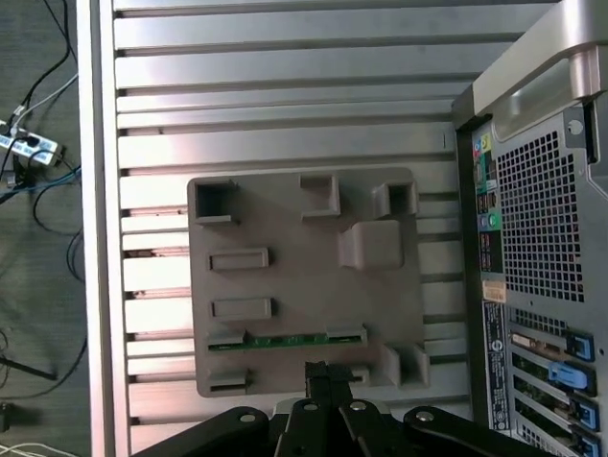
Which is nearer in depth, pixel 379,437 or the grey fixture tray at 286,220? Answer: pixel 379,437
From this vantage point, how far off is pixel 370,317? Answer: around 35.8 cm
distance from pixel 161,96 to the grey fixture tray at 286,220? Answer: around 17.4 cm
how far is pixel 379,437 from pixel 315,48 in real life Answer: around 37.0 cm
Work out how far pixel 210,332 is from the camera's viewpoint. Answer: around 35.0 cm
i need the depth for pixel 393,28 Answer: around 38.1 cm
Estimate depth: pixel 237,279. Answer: around 35.6 cm
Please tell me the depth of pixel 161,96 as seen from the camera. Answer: around 37.4 cm
